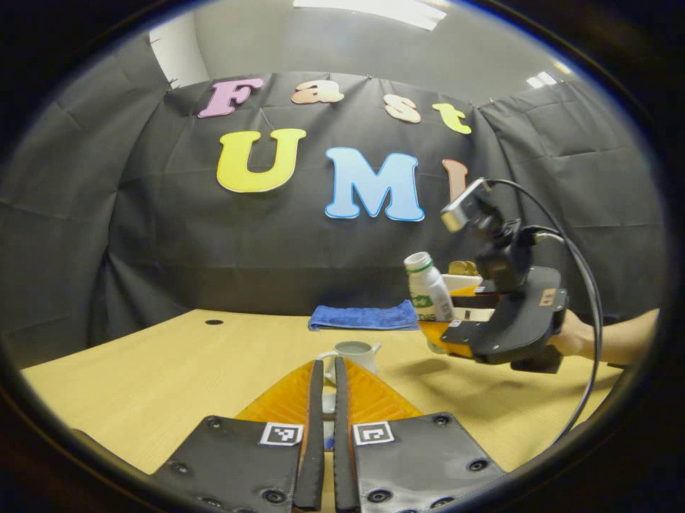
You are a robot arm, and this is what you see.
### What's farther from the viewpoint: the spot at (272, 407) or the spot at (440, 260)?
The spot at (440, 260)

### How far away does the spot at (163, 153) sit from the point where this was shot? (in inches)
Approx. 26.9 inches

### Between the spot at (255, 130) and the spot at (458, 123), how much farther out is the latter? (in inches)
Approx. 5.0 inches

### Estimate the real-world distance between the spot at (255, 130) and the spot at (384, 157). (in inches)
Approx. 21.9 inches

